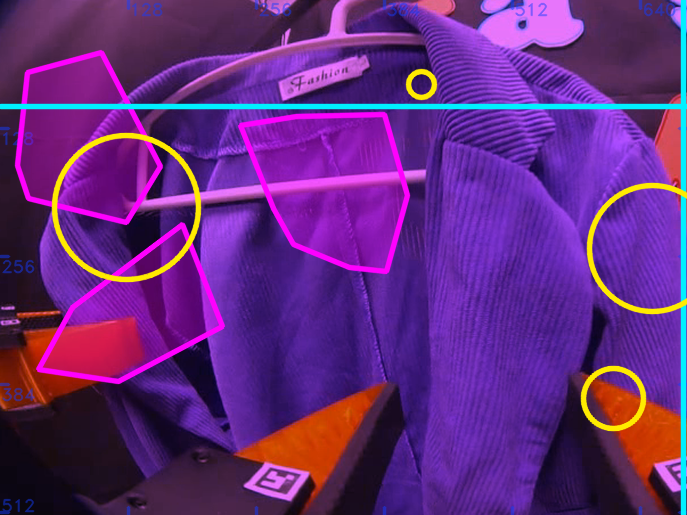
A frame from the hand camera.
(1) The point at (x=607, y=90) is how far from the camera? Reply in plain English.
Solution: Roughly 17.9 inches.
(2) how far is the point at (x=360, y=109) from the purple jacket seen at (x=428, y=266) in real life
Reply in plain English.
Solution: About 4.3 inches, straight-line.
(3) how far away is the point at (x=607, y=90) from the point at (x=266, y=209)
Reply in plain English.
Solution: About 24.8 inches.
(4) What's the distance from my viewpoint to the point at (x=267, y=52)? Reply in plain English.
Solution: I'd say 7.9 inches.
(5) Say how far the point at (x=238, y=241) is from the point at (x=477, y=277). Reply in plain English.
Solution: They're about 5.6 inches apart.
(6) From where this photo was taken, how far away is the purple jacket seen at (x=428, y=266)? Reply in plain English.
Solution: The purple jacket seen at (x=428, y=266) sits about 7.2 inches away.
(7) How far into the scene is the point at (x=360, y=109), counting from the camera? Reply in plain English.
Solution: I'd say 7.9 inches.
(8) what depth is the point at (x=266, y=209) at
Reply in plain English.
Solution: The point at (x=266, y=209) sits about 8.5 inches away.
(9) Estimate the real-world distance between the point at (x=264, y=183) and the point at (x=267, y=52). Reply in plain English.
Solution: They're about 3.9 inches apart.
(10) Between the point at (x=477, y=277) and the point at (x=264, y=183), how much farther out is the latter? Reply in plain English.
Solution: Around 2.4 inches deeper.
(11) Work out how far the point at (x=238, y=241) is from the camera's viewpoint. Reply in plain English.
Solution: 8.6 inches from the camera.
